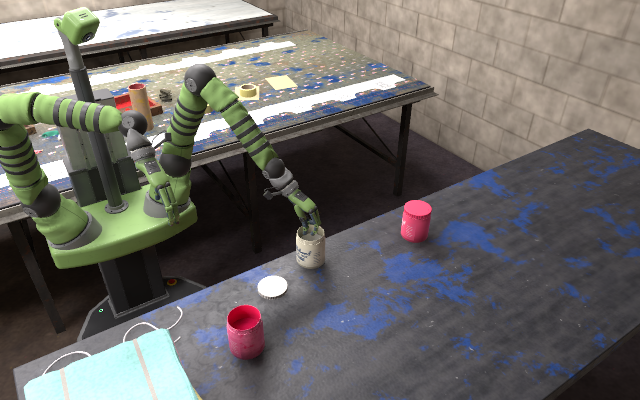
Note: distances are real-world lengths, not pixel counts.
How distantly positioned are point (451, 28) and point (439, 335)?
9.323ft

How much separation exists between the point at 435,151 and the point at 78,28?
10.353ft

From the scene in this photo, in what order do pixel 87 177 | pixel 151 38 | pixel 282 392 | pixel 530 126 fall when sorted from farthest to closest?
pixel 151 38, pixel 530 126, pixel 87 177, pixel 282 392

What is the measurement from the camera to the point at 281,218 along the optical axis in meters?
3.370

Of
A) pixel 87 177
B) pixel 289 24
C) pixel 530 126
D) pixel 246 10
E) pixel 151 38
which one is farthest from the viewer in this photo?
pixel 289 24

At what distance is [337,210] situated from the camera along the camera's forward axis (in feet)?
11.310

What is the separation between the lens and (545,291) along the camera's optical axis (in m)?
1.677

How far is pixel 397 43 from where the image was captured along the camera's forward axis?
167.70 inches

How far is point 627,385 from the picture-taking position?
2.314 metres

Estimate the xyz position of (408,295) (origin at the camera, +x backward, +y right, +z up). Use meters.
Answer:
(-1.660, 0.297, -0.320)

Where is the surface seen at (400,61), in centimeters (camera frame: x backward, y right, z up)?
(-429.9, 69.9, 120.3)

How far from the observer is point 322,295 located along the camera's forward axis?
1659mm

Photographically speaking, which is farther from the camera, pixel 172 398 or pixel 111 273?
pixel 111 273

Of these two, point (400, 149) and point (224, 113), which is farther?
point (400, 149)

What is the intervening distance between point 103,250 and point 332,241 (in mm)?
830

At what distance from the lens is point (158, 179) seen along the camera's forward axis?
4.380 ft

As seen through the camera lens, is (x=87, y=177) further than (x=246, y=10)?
No

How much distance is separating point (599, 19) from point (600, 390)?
1988 mm

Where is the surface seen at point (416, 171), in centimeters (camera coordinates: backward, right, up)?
(-387.5, 75.5, 22.3)

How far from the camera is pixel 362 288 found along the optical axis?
1686 millimetres

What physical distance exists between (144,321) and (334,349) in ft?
1.992

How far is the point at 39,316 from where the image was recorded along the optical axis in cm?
265.0

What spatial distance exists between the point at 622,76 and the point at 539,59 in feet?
1.753
